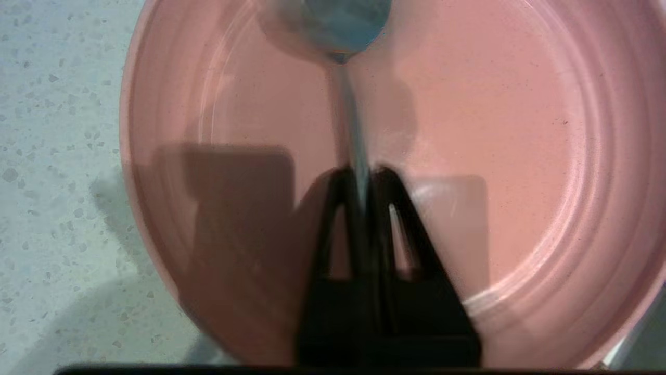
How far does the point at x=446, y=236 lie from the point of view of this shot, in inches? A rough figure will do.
Roughly 5 in
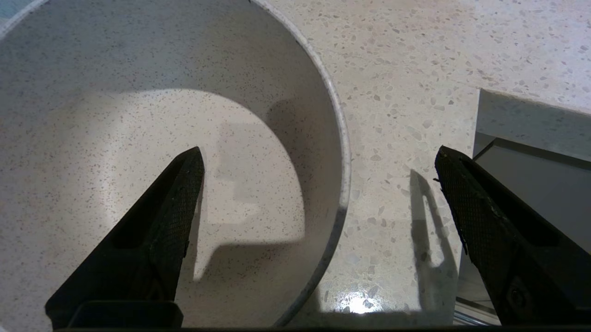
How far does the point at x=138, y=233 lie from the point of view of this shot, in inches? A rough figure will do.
Roughly 3 in
